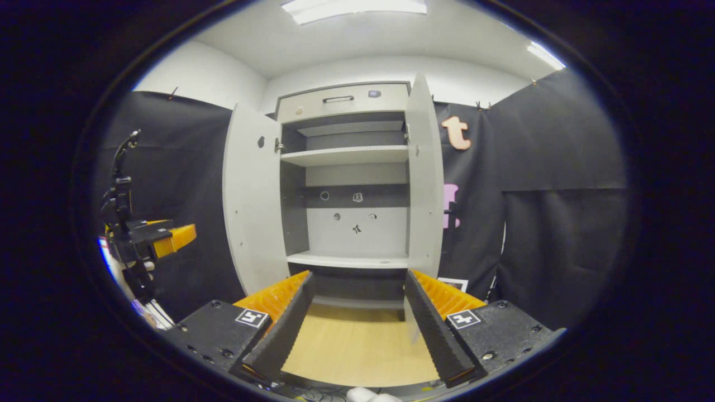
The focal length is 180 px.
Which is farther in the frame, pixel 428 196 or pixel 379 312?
pixel 379 312

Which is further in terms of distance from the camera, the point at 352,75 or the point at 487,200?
the point at 352,75

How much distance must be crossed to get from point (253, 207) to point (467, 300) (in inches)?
21.28

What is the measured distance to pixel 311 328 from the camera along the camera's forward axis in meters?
0.621

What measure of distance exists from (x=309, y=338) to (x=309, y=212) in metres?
0.723

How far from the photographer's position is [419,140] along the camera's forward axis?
15.56 inches

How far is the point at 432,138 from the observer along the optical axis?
0.291m

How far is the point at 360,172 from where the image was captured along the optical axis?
87.1 cm

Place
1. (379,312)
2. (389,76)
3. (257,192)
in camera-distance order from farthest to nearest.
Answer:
1. (389,76)
2. (379,312)
3. (257,192)

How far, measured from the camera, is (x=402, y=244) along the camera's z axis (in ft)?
2.912

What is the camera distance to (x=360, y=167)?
2.837 feet

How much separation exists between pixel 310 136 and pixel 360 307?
962mm

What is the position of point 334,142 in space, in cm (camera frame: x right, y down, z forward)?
(-12.2, -36.7, 85.9)

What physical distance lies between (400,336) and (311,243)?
27.71 inches

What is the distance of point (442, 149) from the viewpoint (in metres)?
1.025

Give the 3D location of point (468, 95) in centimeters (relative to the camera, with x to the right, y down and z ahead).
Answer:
(90.9, -103.3, 101.2)

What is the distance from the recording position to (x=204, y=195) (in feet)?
2.986

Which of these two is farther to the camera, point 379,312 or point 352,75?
point 352,75

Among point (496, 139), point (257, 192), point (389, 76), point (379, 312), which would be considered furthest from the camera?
point (389, 76)

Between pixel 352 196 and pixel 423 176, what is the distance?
0.547 m

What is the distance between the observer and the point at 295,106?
1.912 ft

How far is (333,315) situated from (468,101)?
1.888m

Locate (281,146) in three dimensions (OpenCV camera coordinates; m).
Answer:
(-0.289, -0.251, 0.598)
